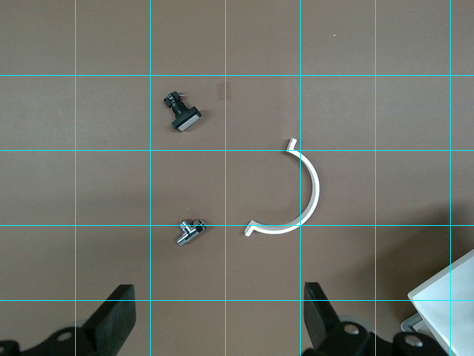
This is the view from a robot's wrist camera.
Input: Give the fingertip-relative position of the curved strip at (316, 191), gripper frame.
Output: Estimate: 149 mm right, 12 mm up and 354 mm forward.
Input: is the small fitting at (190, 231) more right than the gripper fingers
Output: no
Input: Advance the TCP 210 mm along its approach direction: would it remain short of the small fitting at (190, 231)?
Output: yes
